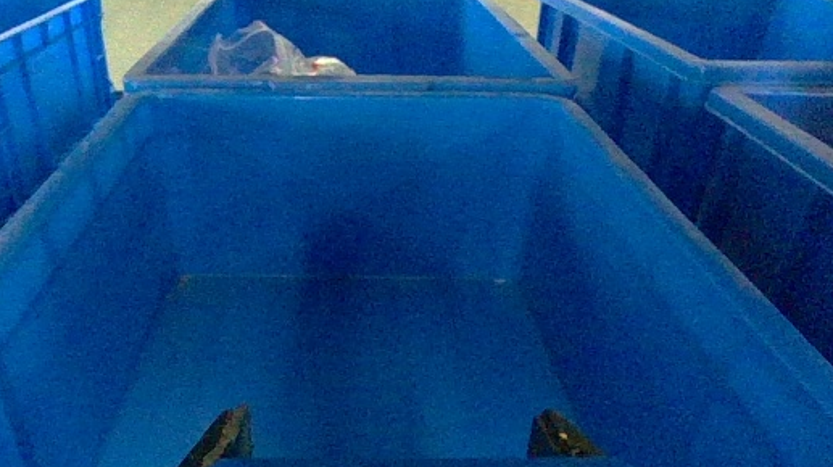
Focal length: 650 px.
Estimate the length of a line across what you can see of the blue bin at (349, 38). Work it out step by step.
Actual size ≈ 34.1 cm
Edges: (167, 37), (532, 39)
Apparent size = √((532 − 167)² + (39 − 37)²) = 365 px
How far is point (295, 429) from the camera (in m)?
0.407
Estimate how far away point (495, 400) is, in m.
0.421
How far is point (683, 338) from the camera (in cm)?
27.8
